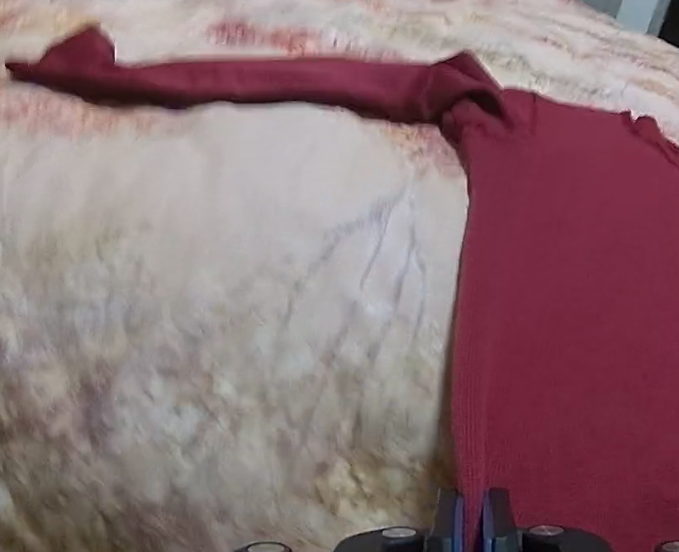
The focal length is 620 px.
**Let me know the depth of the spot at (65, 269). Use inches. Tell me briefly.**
The range from the camera to the spot at (65, 269) is 10.7 in.

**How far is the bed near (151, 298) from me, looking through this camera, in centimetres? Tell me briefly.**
The bed near (151, 298) lies at roughly 25.7 cm from the camera.

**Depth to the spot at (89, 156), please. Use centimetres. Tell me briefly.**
From where the picture was taken, the spot at (89, 156) is about 33.3 cm away.

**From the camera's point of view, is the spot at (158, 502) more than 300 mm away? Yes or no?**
no

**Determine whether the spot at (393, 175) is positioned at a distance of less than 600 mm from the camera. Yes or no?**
yes

